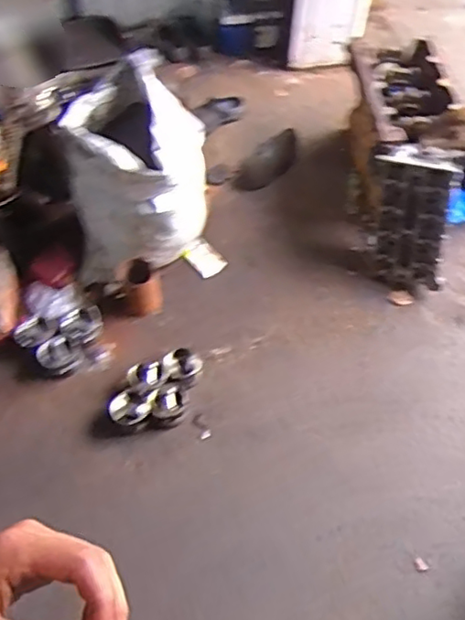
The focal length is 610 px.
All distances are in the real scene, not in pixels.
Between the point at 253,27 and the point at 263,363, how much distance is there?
1.382 metres

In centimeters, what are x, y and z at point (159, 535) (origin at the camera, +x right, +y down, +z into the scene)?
(-16.6, 51.8, 147.8)

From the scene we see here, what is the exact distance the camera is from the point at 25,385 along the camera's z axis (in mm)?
1660

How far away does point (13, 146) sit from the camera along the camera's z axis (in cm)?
160.2

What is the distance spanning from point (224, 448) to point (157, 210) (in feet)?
2.059

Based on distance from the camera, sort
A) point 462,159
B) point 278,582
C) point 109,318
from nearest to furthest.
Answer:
point 278,582, point 462,159, point 109,318

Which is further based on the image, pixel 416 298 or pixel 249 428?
pixel 416 298

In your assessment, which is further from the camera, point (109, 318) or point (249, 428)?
point (109, 318)

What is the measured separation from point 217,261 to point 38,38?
1.260 metres

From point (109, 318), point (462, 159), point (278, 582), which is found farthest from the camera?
point (109, 318)

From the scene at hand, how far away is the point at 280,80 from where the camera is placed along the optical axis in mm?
2248

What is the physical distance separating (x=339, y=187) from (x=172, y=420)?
951 millimetres

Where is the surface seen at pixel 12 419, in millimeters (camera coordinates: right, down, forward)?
(-558, 275, 1622)

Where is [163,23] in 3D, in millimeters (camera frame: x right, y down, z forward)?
(-268, -1106, 2290)

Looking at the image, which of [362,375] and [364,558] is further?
[362,375]

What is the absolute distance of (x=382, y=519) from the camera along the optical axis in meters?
1.499

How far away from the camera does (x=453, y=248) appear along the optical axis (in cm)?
187.9

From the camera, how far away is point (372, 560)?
1449 mm

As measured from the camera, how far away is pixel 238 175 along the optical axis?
6.584 feet

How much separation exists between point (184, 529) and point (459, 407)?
0.788 metres

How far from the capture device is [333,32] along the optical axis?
7.364 feet

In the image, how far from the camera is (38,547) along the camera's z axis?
0.359 m

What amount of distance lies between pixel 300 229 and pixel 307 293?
262 mm
